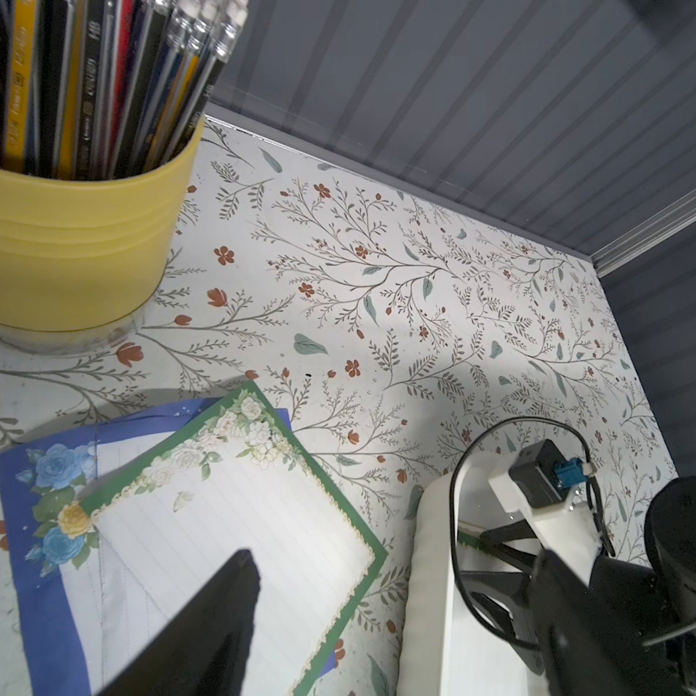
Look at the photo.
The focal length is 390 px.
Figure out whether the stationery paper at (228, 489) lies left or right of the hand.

left

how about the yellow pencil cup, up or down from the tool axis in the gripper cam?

up

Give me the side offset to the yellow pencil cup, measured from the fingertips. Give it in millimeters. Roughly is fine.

left by 134 millimetres

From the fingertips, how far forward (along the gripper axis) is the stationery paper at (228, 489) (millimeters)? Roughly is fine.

126 millimetres

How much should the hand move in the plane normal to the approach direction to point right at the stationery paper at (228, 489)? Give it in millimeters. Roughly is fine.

left by 107 millimetres; down by 104 millimetres

